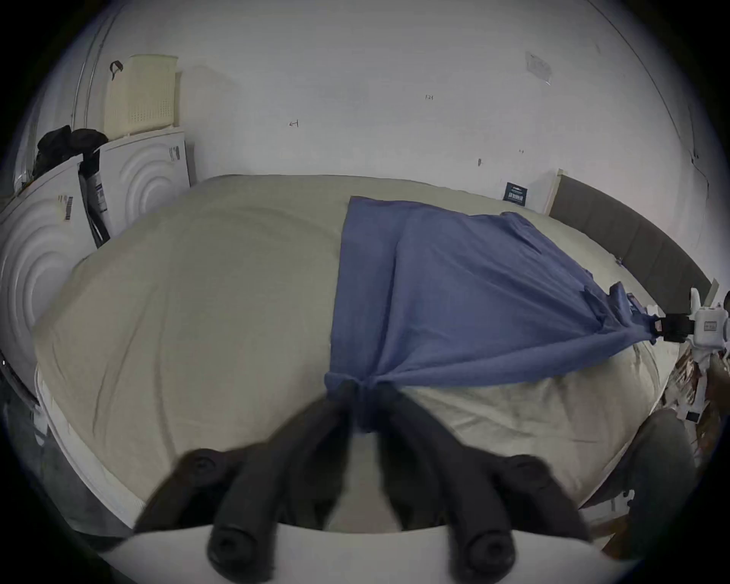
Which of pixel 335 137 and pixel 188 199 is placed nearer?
pixel 188 199

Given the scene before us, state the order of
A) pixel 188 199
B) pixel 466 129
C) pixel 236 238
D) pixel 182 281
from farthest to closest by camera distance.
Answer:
pixel 466 129 → pixel 188 199 → pixel 236 238 → pixel 182 281

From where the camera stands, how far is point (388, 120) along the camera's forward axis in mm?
812

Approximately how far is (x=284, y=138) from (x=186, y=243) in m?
0.87

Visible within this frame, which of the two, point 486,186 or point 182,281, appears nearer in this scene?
point 182,281

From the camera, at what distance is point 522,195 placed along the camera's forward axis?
3.361 feet

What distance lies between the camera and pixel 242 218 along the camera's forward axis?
15.11 inches

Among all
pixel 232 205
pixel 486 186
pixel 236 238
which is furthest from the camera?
pixel 486 186

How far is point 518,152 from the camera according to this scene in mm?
864

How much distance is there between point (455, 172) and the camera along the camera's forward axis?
97.4 cm

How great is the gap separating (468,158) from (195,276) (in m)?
1.25

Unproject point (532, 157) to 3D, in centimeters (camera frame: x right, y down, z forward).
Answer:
(100.0, -81.6, 86.6)

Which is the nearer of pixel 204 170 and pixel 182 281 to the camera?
pixel 182 281

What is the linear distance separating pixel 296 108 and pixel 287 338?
3.656 feet

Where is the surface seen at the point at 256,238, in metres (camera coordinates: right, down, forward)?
(-0.178, -0.089, 0.317)

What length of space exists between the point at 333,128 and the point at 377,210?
2.498 feet

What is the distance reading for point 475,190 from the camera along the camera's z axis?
3.384ft

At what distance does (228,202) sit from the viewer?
0.48 meters

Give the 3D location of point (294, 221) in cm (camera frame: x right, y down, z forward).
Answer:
(-13.3, -13.3, 37.5)

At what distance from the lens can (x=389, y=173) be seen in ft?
3.21

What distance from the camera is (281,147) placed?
2.848 feet

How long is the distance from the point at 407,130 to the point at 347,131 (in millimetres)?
289

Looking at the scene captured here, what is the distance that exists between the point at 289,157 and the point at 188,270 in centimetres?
93.9
